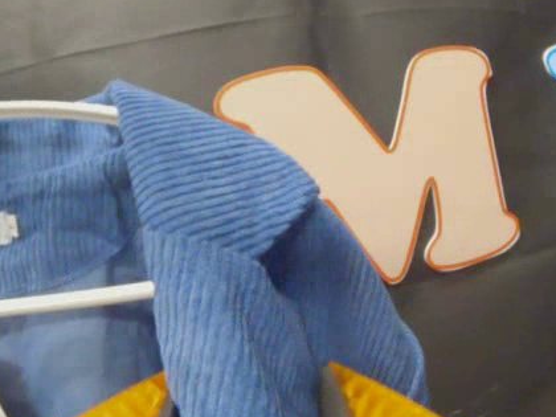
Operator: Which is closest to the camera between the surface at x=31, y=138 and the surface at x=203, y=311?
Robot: the surface at x=203, y=311
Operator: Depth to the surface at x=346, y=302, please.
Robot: about 15.7 cm
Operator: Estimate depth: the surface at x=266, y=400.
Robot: about 11.5 cm
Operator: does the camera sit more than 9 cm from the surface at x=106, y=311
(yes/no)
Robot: yes
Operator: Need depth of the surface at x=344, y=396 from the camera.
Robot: about 11.7 cm
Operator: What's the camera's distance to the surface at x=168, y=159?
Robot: about 13.7 cm
